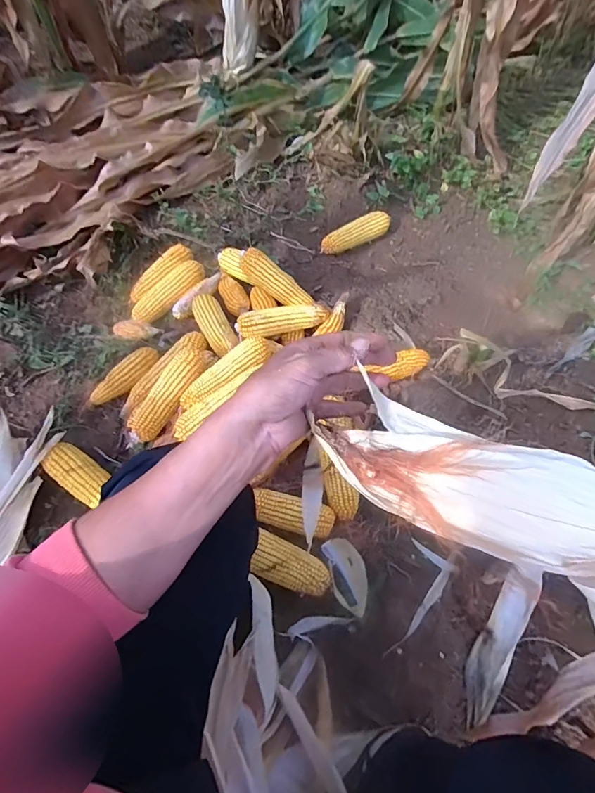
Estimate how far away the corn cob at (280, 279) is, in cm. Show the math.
Edge pixels: (248, 248), (313, 305)
Real size: about 18.9 cm
Size in pixels = sqrt((313 - 248)^2 + (305 - 248)^2) = 86 px
Focal length: about 410 px
Distance = focal length * real size / size in pixels = 410 * 18.9 / 86 = 90.1 cm
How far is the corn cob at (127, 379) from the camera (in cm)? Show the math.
Edge pixels: (150, 347), (96, 406)
Real size: about 16.2 cm
Size in pixels = sqrt((150 - 96)^2 + (406 - 347)^2) = 80 px
Distance = focal length * real size / size in pixels = 410 * 16.2 / 80 = 83.0 cm
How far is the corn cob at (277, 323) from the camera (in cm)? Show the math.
Edge pixels: (236, 328), (329, 313)
Real size: about 19.8 cm
Size in pixels = sqrt((329 - 236)^2 + (328 - 313)^2) = 94 px
Distance = focal length * real size / size in pixels = 410 * 19.8 / 94 = 86.4 cm
